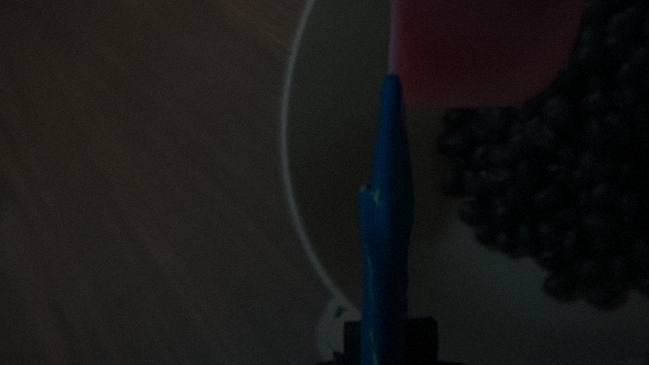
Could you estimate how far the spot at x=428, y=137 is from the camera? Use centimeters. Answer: 25.1
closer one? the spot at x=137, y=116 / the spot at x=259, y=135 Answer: spot at x=259, y=135
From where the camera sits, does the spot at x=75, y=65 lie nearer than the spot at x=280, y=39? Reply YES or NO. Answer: NO
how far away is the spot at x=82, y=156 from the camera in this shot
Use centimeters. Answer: 53.9
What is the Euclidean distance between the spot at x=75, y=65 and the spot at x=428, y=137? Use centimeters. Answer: 41.7
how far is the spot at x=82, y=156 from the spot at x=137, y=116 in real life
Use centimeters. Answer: 7.1
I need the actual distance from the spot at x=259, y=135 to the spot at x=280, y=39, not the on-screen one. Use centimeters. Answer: 5.8
